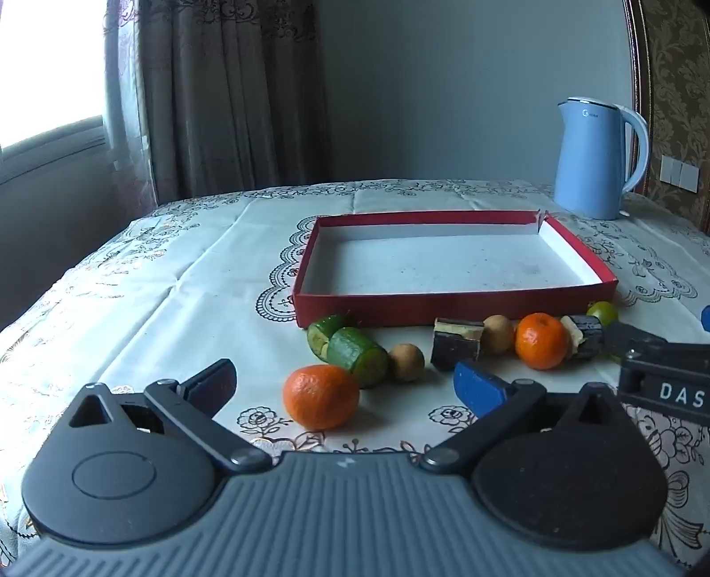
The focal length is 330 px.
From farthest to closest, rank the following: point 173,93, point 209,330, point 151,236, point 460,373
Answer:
point 173,93
point 151,236
point 209,330
point 460,373

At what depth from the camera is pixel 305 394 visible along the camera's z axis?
0.567 ft

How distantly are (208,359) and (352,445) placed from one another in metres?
0.142

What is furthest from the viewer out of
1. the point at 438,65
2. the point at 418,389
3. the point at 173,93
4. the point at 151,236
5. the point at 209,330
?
the point at 438,65

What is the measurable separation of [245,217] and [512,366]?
0.481 m

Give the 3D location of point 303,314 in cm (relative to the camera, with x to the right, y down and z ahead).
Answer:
(-3.5, 2.6, 27.1)

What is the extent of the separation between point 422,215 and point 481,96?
0.952 m

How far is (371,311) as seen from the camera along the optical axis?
0.264 meters

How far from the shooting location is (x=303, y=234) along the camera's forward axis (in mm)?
467

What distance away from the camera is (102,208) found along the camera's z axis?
2.375ft

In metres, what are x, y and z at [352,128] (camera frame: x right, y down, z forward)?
(0.027, -0.648, 1.287)

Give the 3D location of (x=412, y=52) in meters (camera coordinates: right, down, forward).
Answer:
(0.259, -0.894, 1.043)

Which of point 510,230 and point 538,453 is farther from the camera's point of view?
point 510,230

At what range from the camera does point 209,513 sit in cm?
4.3

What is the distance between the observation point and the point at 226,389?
123 mm

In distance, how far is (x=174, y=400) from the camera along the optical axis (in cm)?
8.1

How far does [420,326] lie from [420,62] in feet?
3.948

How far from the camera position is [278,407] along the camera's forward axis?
8.13 inches

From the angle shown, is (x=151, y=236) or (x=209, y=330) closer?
(x=209, y=330)

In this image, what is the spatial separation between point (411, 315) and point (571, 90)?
1.193 metres

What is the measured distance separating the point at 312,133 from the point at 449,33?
2.340 ft

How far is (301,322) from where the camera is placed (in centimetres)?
27.6

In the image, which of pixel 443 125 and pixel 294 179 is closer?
pixel 443 125
